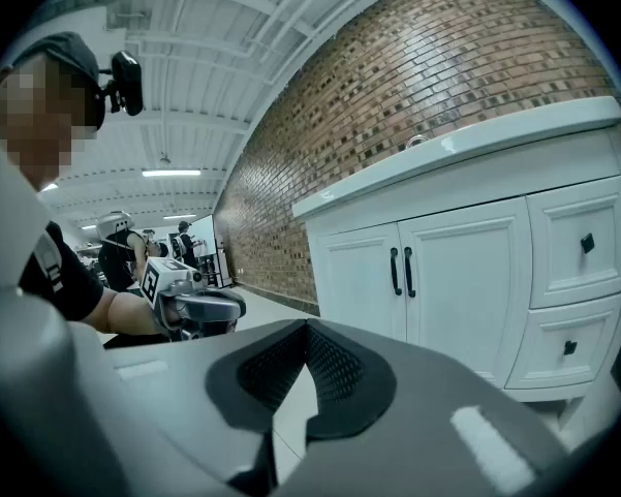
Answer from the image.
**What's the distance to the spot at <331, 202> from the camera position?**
About 46.1 cm

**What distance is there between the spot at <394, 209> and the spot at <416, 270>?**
About 15.8 cm

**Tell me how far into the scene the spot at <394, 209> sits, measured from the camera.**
About 35.8 cm

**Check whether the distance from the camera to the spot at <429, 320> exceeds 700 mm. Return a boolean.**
False

